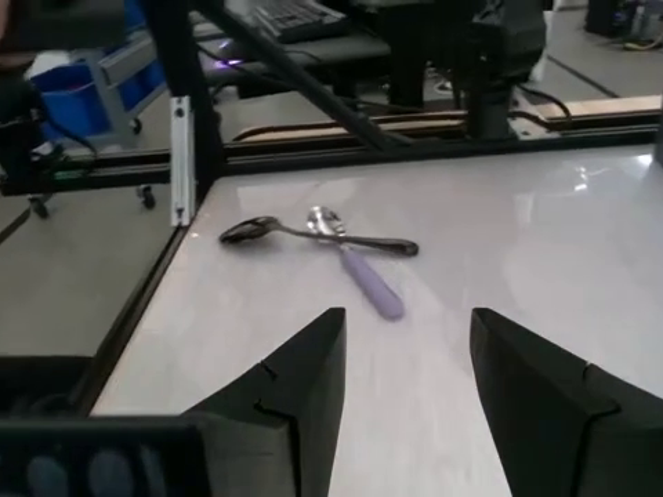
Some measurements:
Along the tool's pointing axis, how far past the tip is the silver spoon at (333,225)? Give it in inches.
14.0 in
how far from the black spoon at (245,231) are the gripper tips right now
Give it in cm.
37.7 cm
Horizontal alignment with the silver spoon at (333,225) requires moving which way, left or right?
Left
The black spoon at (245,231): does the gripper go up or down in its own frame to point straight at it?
Down
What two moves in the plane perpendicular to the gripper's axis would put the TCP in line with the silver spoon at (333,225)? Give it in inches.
Left: 1.9 in, then down: 3.3 in
